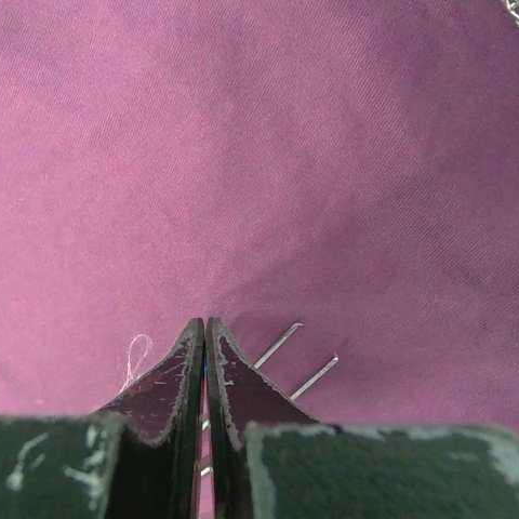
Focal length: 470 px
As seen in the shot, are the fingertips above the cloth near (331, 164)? no
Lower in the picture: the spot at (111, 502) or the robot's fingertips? the spot at (111, 502)
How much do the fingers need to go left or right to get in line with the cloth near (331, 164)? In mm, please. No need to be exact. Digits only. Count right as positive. 37
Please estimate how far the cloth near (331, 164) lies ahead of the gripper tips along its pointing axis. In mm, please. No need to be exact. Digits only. 29
